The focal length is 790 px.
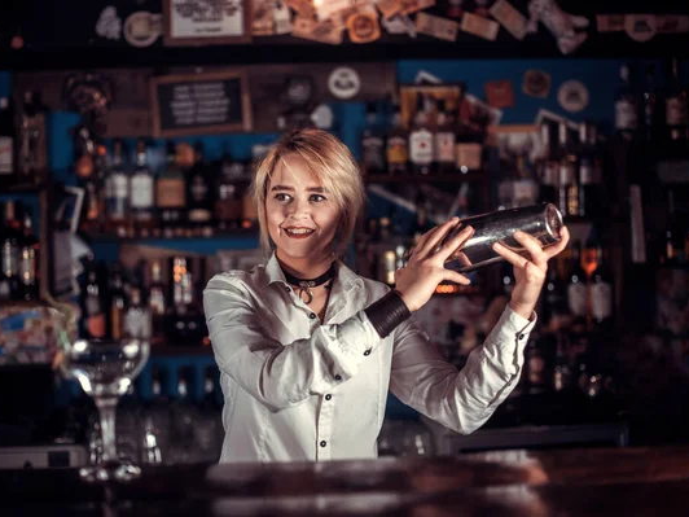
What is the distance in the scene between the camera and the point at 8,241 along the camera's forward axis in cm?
377

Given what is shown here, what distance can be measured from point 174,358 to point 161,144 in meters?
1.10

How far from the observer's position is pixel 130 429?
11.3 ft

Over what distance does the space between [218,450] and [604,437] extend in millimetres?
1698

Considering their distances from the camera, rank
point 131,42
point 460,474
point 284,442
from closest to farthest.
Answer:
point 460,474, point 284,442, point 131,42

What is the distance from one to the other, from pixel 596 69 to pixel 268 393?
333 centimetres

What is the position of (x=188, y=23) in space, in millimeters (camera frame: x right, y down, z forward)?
(-754, -1133, 3792)

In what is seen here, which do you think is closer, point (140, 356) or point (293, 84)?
point (140, 356)

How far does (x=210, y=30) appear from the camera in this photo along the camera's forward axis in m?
3.79

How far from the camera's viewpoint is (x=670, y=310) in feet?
13.4

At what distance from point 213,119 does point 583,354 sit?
87.0 inches

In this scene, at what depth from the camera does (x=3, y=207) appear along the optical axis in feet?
12.4

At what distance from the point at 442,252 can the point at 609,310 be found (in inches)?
104

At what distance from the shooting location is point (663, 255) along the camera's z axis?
12.9ft

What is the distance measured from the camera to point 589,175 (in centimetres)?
384

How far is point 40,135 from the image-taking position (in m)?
3.95

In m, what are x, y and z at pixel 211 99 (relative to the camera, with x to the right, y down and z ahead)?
(-0.68, -0.81, 4.00)

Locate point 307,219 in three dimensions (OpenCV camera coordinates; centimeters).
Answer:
(-8, -8, 167)

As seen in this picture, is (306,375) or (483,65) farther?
(483,65)

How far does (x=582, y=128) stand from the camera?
3958 mm

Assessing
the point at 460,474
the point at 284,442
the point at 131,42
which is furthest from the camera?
the point at 131,42

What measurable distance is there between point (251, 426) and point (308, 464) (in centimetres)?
37
